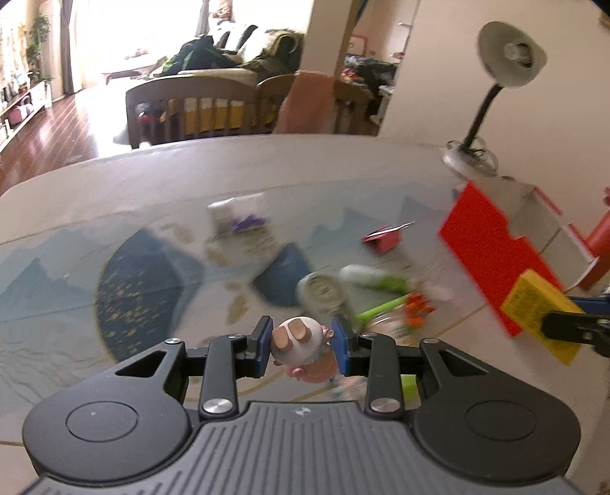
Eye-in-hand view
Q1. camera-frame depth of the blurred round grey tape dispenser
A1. 28.4 cm

